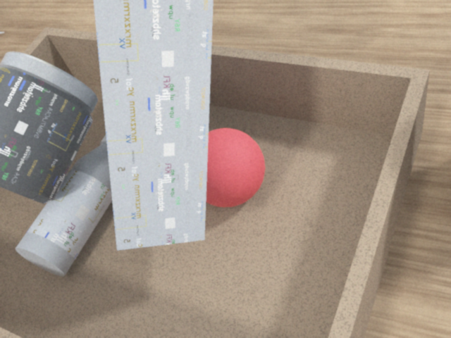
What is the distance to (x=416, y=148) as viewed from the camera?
421 millimetres

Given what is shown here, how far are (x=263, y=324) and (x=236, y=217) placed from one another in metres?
0.097

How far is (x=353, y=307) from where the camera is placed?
0.287m

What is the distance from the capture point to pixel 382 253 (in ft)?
1.124

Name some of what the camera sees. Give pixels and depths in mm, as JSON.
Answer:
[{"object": "bottle", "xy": [70, 214], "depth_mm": 419}, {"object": "ball", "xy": [232, 167], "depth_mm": 388}]

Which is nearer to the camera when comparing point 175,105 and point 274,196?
point 175,105

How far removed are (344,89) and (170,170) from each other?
18.6 centimetres

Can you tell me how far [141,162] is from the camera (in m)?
0.302

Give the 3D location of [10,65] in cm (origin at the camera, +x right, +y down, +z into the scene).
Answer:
(-16.7, -8.0, 38.6)

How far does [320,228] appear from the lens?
0.403 m

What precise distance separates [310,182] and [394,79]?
0.357ft

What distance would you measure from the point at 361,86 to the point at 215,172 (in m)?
0.141

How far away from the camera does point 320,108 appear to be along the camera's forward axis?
45.2 cm

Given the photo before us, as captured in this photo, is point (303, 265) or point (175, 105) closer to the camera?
point (175, 105)

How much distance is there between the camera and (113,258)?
1.419 feet

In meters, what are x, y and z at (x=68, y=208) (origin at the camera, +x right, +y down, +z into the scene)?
(-0.133, 0.033, 0.421)

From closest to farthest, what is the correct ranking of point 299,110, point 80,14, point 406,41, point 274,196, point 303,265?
point 303,265
point 274,196
point 299,110
point 406,41
point 80,14

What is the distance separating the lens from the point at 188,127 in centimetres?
29.6
